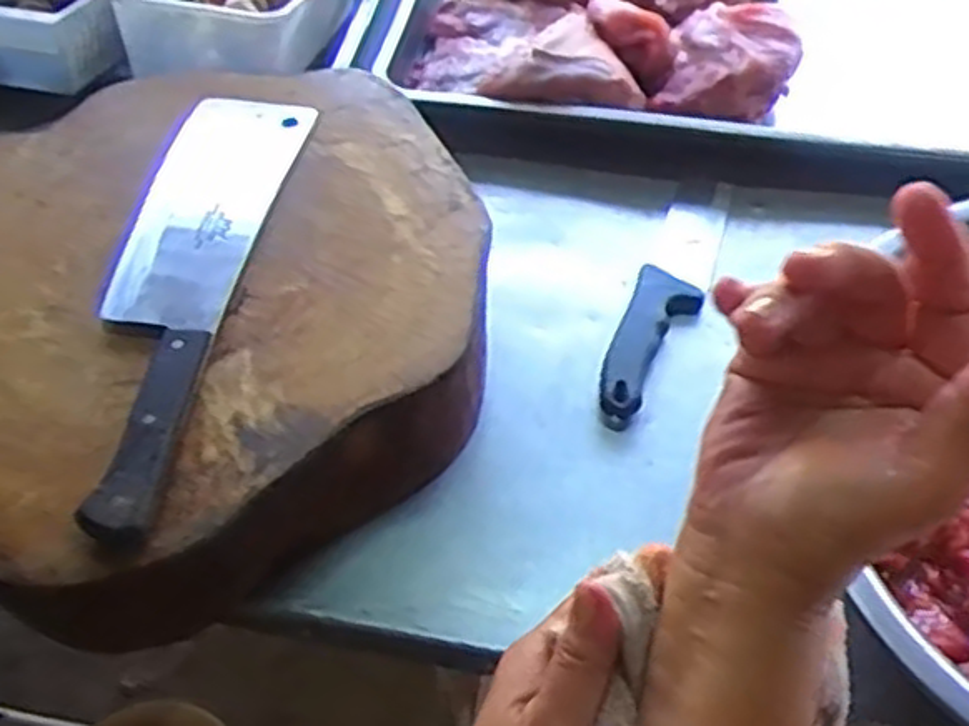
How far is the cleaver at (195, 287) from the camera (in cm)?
63.7
